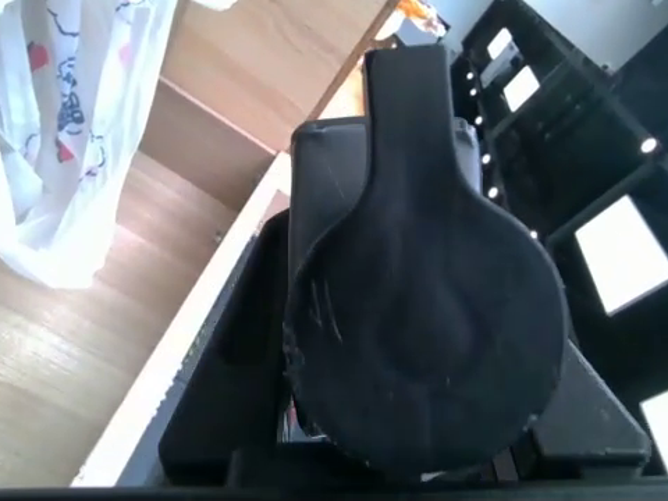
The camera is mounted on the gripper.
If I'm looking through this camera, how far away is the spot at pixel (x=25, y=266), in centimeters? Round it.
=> 38 centimeters
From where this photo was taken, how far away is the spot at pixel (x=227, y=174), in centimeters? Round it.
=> 80 centimeters
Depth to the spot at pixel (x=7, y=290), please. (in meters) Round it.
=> 0.52 meters
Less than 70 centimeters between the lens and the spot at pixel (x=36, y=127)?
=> Yes
